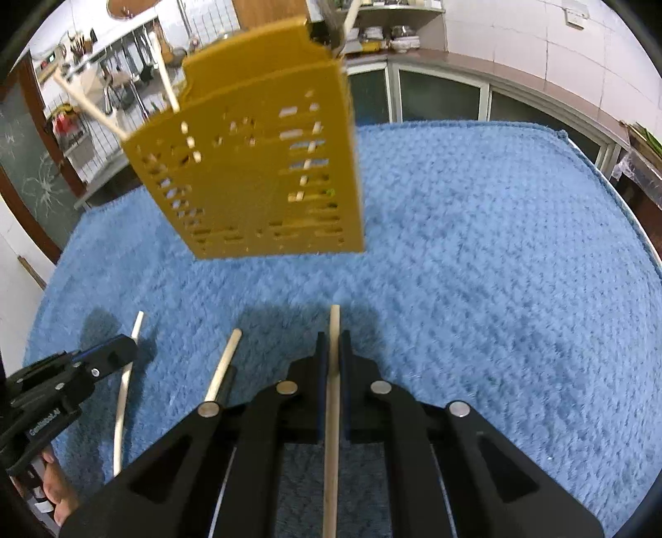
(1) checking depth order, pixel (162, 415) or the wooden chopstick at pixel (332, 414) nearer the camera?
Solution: It's the wooden chopstick at pixel (332, 414).
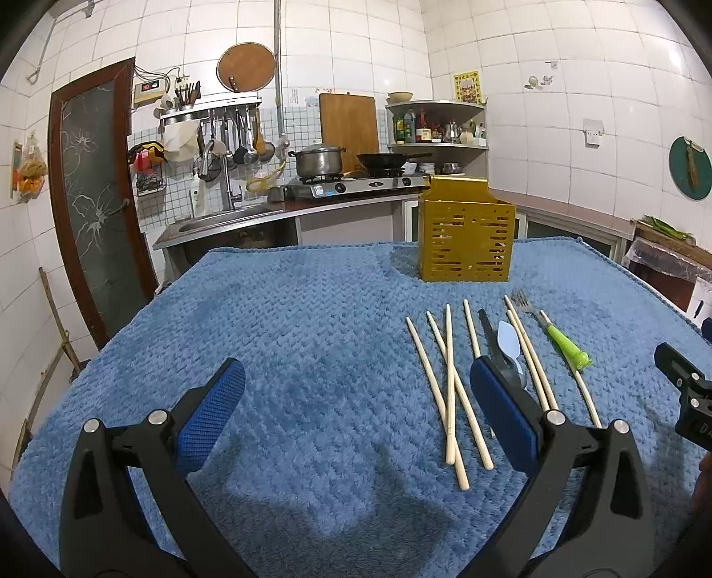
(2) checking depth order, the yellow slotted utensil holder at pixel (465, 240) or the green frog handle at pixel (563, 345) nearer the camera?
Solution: It's the green frog handle.
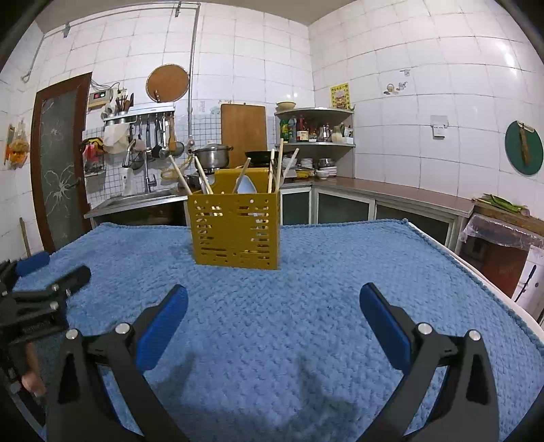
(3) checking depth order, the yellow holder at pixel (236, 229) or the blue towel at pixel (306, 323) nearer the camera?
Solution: It's the blue towel.
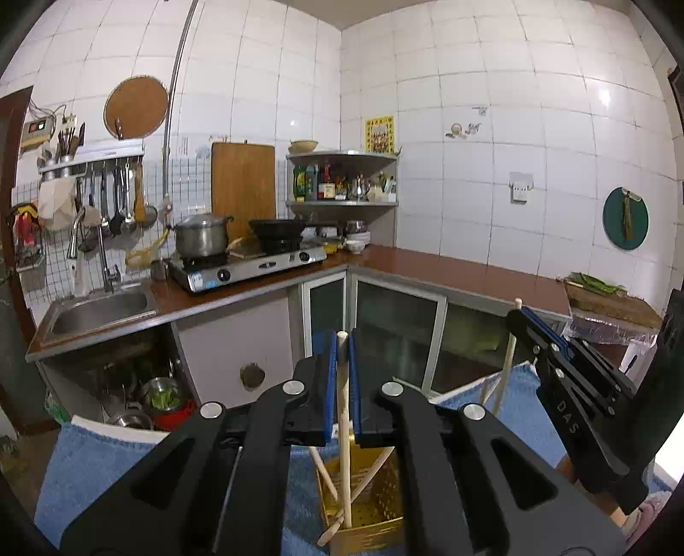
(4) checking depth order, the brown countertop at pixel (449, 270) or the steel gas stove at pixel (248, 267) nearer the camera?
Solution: It's the steel gas stove.
